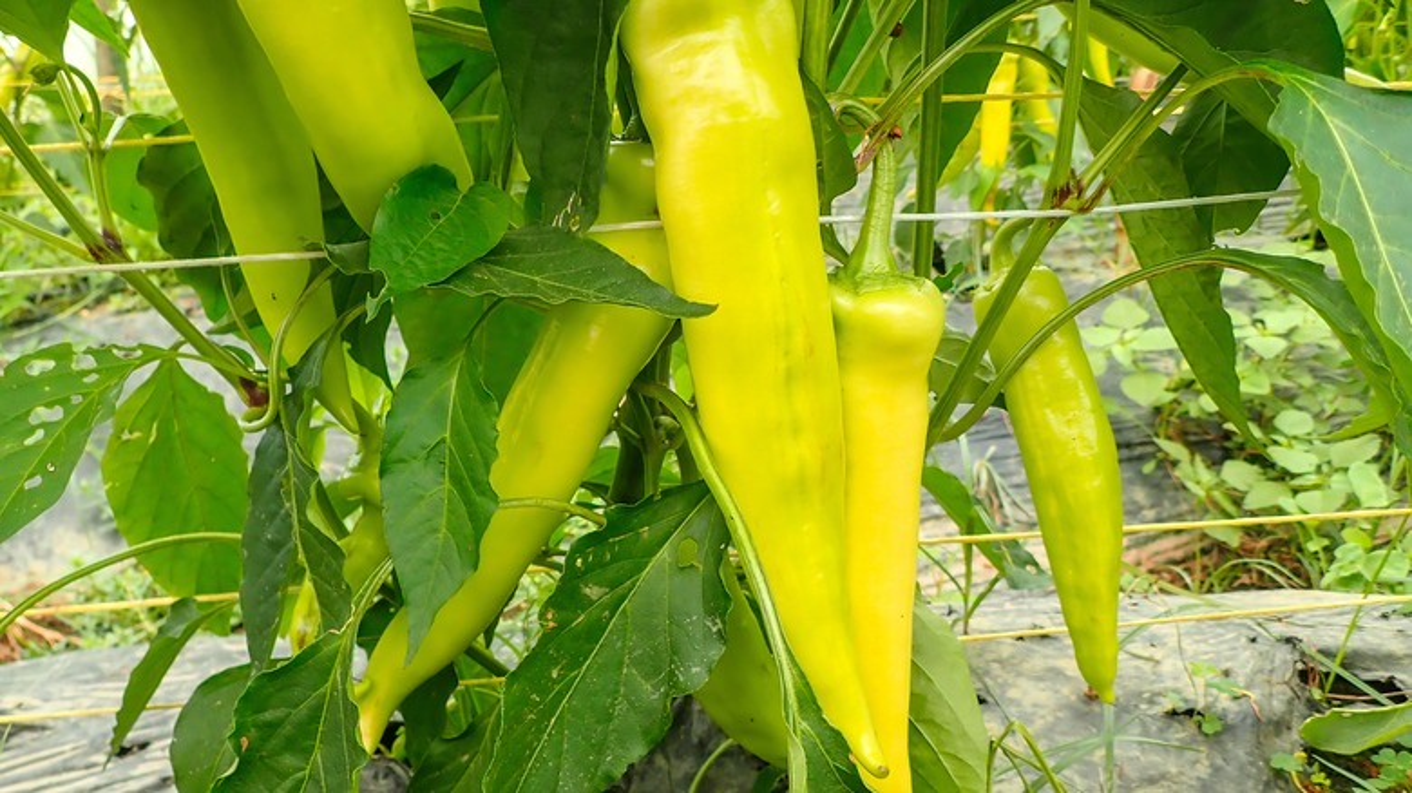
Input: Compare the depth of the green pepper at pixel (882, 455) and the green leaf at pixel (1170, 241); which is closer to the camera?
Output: The green pepper.
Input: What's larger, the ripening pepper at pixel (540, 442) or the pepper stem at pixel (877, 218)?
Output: The ripening pepper.
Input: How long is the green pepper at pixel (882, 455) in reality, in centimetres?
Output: ~17.8 cm.
